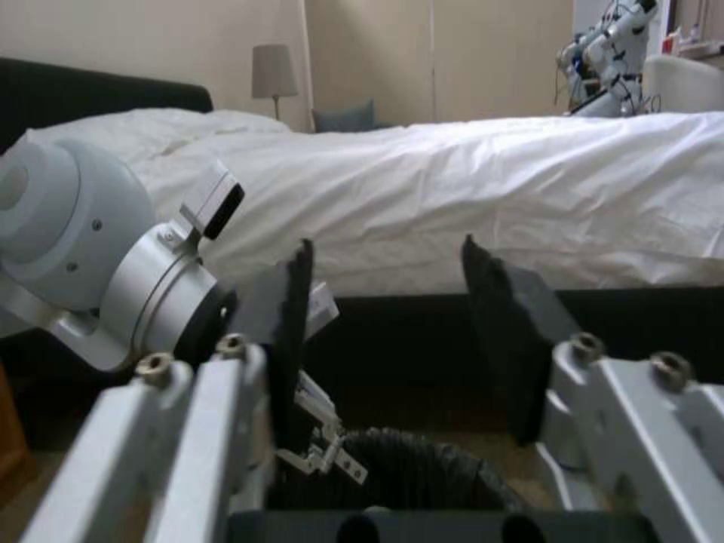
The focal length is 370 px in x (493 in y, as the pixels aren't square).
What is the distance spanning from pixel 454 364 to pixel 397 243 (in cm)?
22.8

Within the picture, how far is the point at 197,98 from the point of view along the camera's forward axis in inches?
74.01

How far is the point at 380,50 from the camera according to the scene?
3395 mm

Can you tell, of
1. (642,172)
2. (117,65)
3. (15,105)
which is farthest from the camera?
(117,65)

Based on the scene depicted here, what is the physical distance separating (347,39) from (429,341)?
3215 mm

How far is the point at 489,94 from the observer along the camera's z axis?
3.287 metres

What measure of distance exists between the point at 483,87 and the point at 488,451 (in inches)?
118.29

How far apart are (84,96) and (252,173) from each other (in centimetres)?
95.5

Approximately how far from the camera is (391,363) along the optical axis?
2.502 feet

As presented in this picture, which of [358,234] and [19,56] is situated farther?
[19,56]

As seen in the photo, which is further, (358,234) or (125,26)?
(125,26)

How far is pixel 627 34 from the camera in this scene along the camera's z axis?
216.0cm

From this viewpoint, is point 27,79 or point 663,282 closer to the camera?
point 663,282

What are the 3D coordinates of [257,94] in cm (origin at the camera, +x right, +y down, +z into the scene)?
(-66.6, -84.6, 230.2)

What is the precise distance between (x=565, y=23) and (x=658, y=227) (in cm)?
314.9

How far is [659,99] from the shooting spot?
93.36 inches

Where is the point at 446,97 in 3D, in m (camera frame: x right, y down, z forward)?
(0.762, -1.214, 3.365)

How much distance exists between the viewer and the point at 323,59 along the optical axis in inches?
137.35

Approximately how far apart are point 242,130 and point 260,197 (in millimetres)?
836

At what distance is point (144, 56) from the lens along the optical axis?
1.597 m

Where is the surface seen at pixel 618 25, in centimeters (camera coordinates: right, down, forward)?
(150.8, -110.0, 215.1)

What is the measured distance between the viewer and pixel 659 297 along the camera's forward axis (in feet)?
2.124

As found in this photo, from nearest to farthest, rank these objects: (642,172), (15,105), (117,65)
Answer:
1. (642,172)
2. (15,105)
3. (117,65)
